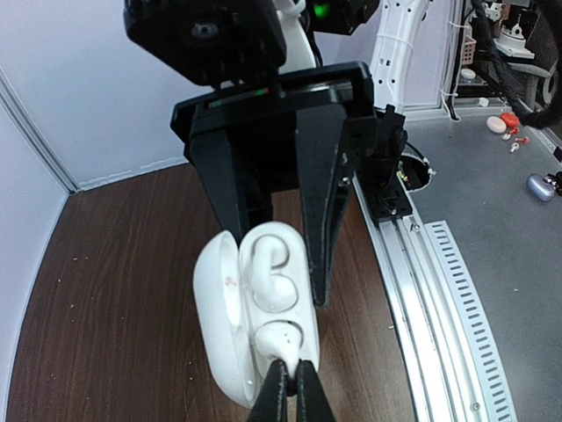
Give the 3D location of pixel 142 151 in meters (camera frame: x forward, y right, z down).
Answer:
(0.644, -0.353, -0.165)

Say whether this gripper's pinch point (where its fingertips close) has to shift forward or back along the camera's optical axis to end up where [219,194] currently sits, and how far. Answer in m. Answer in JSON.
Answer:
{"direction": "forward", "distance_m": 0.024}

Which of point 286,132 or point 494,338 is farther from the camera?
point 494,338

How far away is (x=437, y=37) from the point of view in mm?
490

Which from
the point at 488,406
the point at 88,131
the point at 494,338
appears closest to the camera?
the point at 488,406

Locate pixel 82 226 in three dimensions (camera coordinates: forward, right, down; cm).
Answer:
(56.2, -47.1, 1.4)

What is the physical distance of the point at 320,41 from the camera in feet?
1.645

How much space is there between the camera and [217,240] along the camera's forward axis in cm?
9.8

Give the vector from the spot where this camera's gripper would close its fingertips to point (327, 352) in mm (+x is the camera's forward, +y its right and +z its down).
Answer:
(249, 47, 113)

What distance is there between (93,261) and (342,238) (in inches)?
18.52

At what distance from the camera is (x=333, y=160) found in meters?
0.110

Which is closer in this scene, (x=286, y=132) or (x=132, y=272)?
(x=286, y=132)

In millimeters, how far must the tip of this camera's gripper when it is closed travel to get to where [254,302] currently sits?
29

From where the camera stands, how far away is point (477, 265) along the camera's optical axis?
37.4 cm

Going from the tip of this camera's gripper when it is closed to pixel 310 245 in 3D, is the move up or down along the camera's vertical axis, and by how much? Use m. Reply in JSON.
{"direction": "up", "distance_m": 0.043}

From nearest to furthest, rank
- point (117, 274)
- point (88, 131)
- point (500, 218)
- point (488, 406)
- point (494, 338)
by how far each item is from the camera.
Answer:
point (488, 406) → point (494, 338) → point (500, 218) → point (117, 274) → point (88, 131)

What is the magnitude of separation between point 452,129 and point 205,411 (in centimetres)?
69.0

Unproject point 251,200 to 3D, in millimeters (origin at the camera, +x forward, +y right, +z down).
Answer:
(142, -18, -9)

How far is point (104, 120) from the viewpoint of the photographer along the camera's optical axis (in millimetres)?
568

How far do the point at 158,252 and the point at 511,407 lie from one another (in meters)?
0.583

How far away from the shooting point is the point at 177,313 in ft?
1.325

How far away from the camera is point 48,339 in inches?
15.48

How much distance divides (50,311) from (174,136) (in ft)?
1.526

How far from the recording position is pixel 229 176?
0.383ft

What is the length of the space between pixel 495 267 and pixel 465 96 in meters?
0.527

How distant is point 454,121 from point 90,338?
2.783 ft
